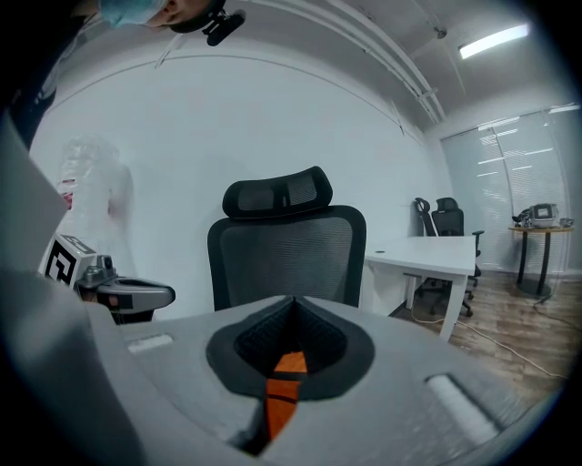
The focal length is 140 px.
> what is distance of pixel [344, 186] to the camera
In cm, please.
81 cm.
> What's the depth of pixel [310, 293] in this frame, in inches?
Close to 14 in.
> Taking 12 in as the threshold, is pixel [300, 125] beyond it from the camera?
Yes.
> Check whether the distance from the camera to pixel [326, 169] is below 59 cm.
No.
